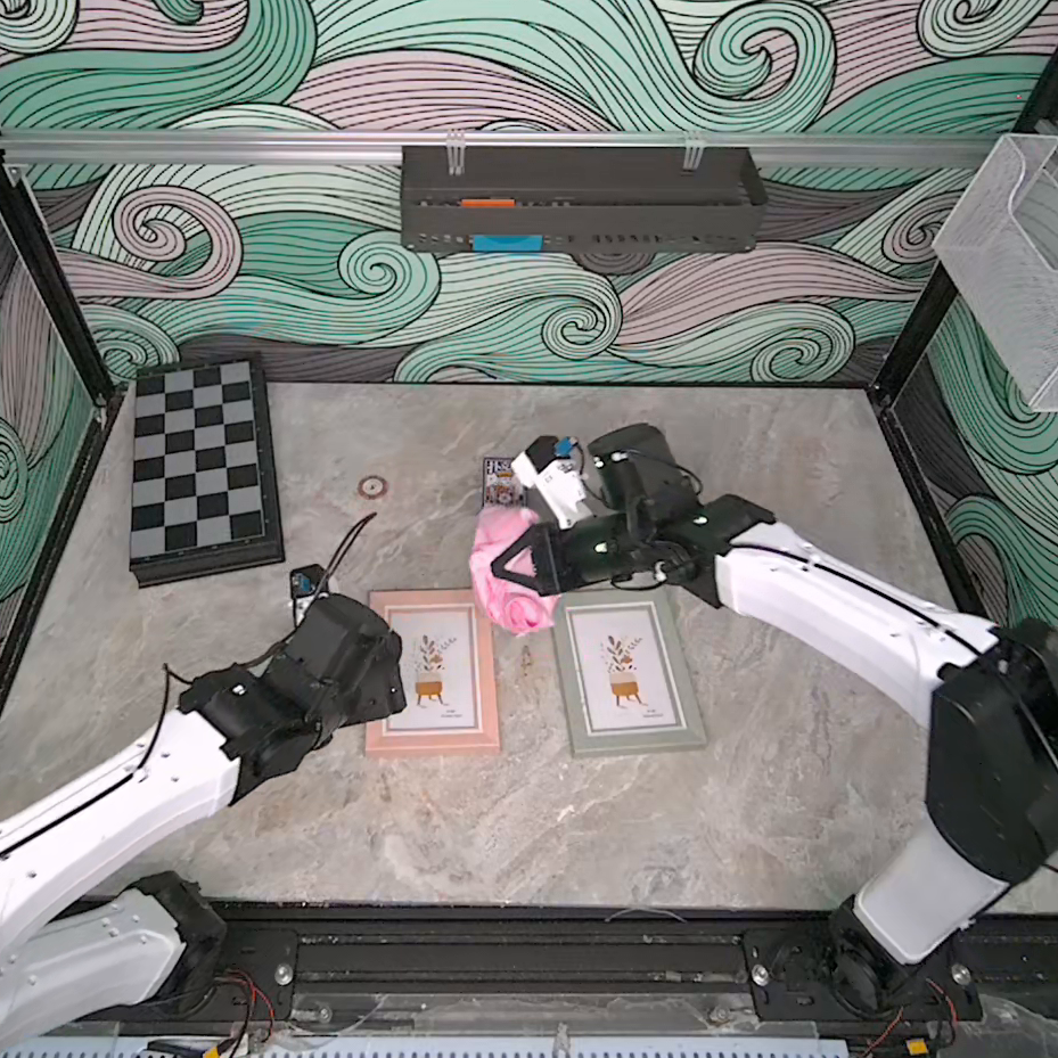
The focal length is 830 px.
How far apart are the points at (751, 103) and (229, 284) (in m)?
0.701
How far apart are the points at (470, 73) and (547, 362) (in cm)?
45.2
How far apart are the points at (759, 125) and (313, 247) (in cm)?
57.4
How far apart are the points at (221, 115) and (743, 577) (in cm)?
76.3
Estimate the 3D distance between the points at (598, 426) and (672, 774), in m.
0.500
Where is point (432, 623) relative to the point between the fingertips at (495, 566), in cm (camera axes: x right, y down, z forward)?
-6.9, 8.6, 13.8
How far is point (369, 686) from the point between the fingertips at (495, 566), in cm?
18.1
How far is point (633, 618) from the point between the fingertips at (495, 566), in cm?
22.3
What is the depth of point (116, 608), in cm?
100.2
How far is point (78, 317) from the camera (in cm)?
116.2
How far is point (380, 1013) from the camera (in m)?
0.735
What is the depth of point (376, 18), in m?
0.877
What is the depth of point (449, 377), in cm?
126.3
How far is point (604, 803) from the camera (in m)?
0.853
